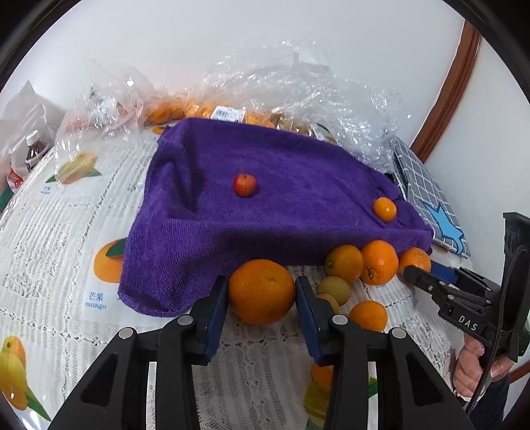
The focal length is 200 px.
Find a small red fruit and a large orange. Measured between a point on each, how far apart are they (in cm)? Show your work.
Small red fruit: at (243, 182), depth ≈ 19.2 cm
Large orange: at (416, 257), depth ≈ 17.7 cm
Difference in the image plane ≈ 20.3 cm
Depth difference = 19.2 − 17.7 = 1.5 cm
Straight-line distance = √(difference in the image plane² + depth difference²) = √(20.3² + 1.5²) = 20.4 cm
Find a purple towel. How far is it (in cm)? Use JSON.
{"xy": [194, 232], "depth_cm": 11.7}
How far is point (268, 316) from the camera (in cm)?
10.5
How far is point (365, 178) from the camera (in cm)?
32.6
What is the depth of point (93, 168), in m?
0.174
